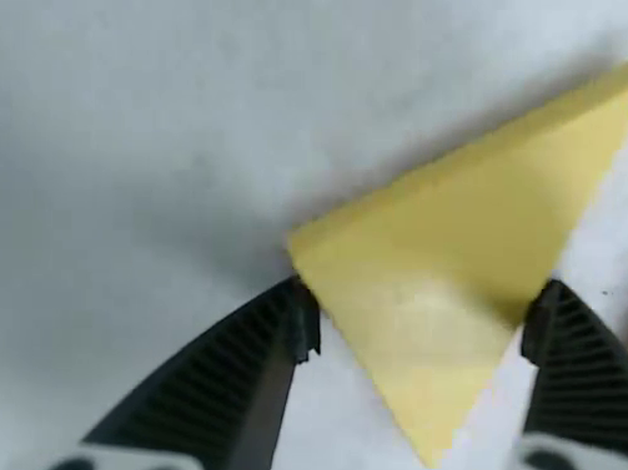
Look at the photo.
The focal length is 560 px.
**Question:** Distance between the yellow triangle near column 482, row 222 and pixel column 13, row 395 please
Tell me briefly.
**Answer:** ~4.9 in

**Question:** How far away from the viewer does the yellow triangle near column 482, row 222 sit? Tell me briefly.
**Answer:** It's about 4.3 in away.

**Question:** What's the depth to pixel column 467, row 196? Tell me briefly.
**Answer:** It's roughly 4.2 in from the lens.

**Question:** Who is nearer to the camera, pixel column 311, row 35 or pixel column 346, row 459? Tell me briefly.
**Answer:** Pixel column 311, row 35 is in front.

